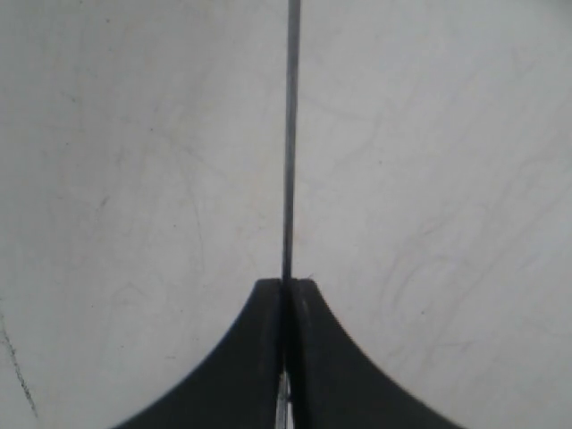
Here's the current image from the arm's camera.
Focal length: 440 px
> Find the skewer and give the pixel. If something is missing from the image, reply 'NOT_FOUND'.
[290, 133]
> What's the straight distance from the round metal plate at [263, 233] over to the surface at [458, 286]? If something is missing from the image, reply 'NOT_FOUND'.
NOT_FOUND
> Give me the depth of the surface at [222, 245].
About 167 mm
